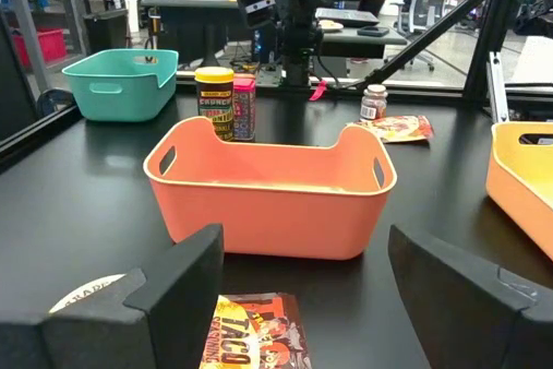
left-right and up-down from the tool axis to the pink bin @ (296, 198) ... 4 millimetres to the right / 47 millimetres down.
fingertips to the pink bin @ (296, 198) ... 147 millimetres.
